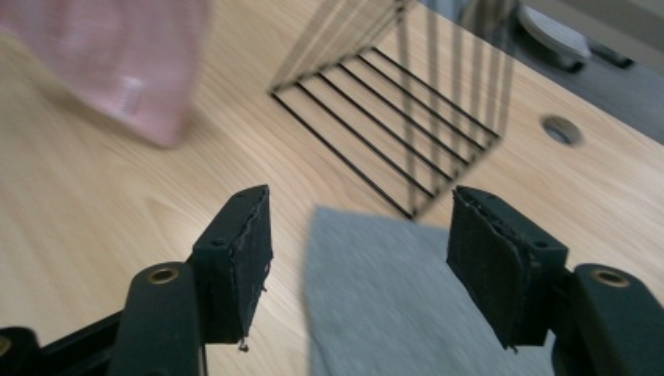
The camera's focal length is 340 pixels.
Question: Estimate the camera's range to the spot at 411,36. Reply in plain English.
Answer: It's about 18.0 in away.

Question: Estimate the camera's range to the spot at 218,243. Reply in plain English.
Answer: It's about 2.7 in away.

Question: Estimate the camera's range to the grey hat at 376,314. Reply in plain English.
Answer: It's about 9.2 in away.

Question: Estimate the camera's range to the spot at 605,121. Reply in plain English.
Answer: It's about 16.3 in away.

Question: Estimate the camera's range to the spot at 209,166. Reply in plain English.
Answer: It's about 11.3 in away.

